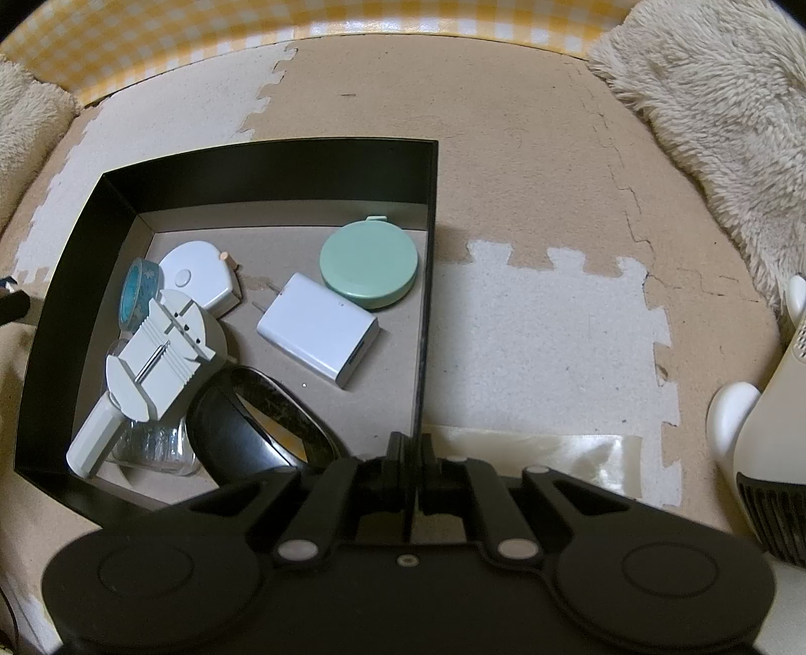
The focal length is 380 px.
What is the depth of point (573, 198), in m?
0.216
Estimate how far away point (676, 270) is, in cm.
20.2
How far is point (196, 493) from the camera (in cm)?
15.8
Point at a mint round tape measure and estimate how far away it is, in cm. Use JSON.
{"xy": [367, 260], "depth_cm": 18.0}
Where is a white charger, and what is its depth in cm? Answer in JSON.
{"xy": [309, 321], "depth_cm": 16.2}
